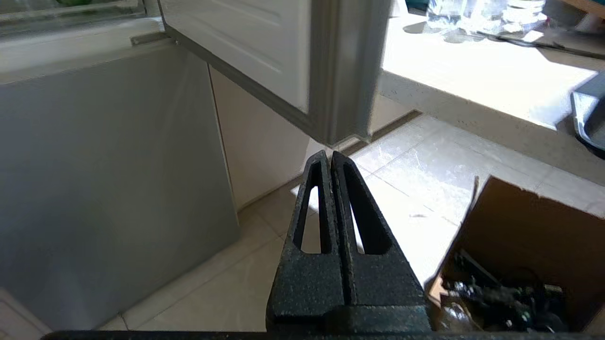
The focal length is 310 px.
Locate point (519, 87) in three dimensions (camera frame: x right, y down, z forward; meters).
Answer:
(0.281, -0.107, 0.401)

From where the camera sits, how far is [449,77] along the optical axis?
0.426 m

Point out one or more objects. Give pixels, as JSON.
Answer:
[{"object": "tiled floor", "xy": [406, 175]}, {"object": "open brown cardboard box", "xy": [520, 226]}]

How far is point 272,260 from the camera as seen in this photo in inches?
45.01

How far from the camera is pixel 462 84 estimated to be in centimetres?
41.0

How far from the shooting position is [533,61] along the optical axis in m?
0.467

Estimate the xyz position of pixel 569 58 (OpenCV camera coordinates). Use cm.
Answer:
(40.6, -17.0, 47.1)

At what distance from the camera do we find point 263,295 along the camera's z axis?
1036mm

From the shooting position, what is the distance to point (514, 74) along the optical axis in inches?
17.04

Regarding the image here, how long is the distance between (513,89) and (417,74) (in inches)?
4.79

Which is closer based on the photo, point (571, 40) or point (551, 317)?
point (571, 40)

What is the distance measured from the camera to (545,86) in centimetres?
40.2

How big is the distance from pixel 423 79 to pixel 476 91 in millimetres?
67

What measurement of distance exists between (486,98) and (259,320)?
2.953 feet

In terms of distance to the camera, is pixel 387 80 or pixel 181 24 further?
pixel 181 24

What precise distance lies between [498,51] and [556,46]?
0.356 ft

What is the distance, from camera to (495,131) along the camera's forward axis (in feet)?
1.188
